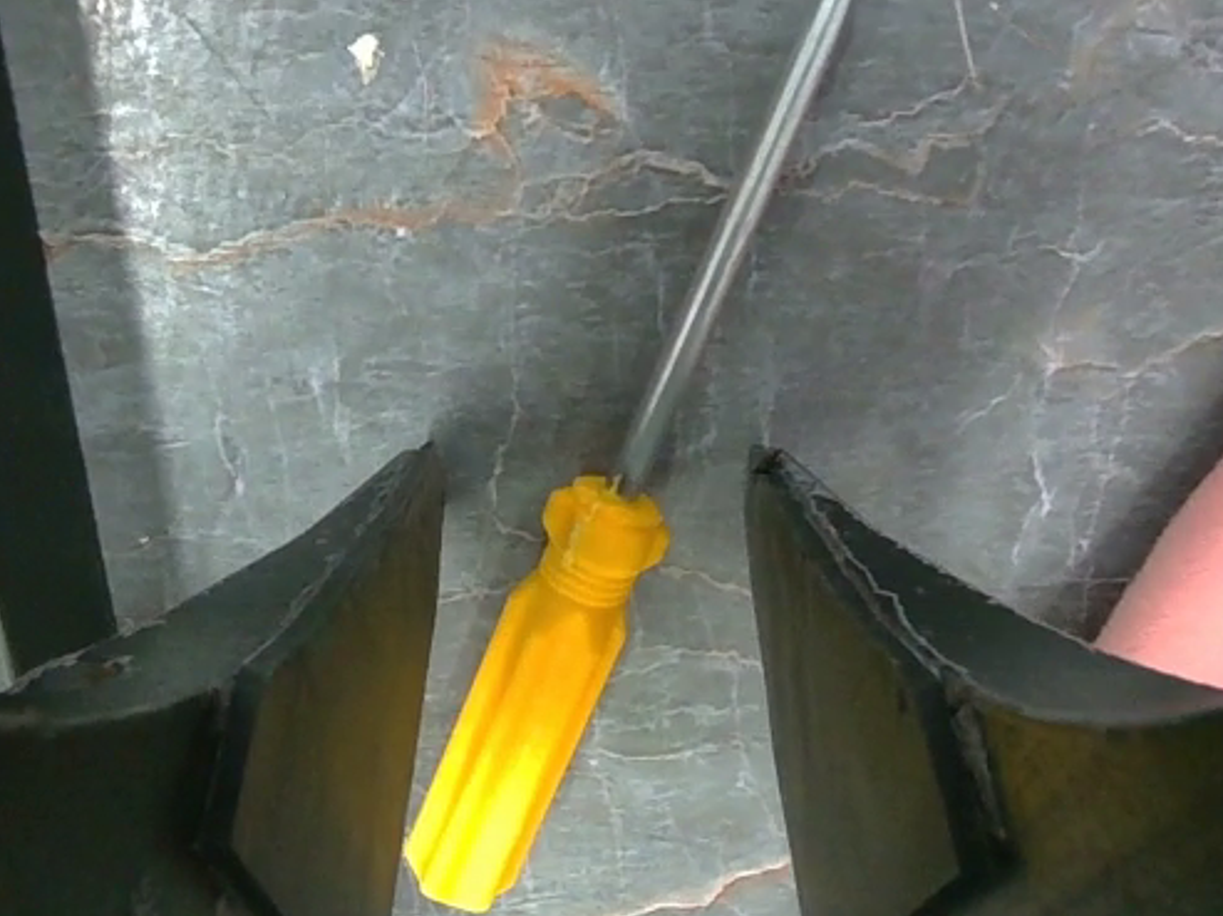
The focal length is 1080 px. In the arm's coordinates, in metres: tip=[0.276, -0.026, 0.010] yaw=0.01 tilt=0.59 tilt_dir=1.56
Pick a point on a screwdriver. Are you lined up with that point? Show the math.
Screwdriver: pixel (554, 646)
Spot straight below the gripper: (593, 466)
Gap right in the image ~ -0.006 m
Gap up in the image ~ -0.024 m
Image right, in the arm's axes = (cos(yaw), sin(yaw)) = (cos(0.01), sin(0.01)) = (1.000, 0.010)
Image up, in the arm's axes = (-sin(yaw), cos(yaw)) = (-0.010, 1.000)
Move = gap right * image right + gap up * image up = -0.006 * (1.000, 0.010) + (-0.024) * (-0.010, 1.000) = (-0.006, -0.024) m
Target = tip + move = (0.276, -0.026) + (-0.006, -0.024) = (0.270, -0.050) m
Length of the move = sqrt((-0.006)**2 + (-0.024)**2) = 0.025 m
Lined up (within 0.02 m)? 0.025 >= 0.02, so no
